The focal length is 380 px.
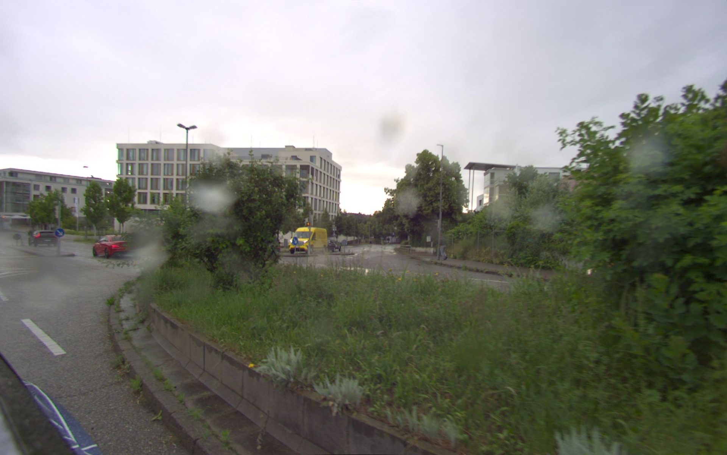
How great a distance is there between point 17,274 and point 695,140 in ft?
65.2

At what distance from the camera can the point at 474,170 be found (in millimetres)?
77073

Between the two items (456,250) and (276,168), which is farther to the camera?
(456,250)

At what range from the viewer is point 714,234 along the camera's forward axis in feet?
7.17

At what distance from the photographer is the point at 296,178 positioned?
5922 mm

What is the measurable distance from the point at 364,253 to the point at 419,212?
36986 millimetres

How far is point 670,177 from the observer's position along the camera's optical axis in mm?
2500

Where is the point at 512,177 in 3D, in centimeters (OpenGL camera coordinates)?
(2486, 761, -6086)

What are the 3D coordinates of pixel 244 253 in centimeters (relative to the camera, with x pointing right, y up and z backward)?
(-178, -41, -592)

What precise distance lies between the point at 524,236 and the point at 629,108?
51.6 ft

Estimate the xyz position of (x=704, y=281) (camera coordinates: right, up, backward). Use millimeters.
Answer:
(2118, -325, -2310)

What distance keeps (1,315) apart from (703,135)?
33.5ft

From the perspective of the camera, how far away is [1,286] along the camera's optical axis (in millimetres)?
11528

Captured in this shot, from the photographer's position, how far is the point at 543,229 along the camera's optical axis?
16.7 m

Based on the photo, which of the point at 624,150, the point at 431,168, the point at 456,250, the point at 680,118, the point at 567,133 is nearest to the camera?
the point at 680,118

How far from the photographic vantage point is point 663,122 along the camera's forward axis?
2.80 metres

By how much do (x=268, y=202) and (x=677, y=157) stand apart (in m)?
5.00

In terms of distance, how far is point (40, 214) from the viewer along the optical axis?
215ft

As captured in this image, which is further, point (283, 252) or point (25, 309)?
point (25, 309)

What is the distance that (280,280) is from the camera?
7066 millimetres

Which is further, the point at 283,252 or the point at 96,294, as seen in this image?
the point at 96,294

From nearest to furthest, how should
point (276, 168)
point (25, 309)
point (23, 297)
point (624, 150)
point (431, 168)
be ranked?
point (624, 150) < point (276, 168) < point (25, 309) < point (23, 297) < point (431, 168)

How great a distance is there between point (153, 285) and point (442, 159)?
39075 millimetres
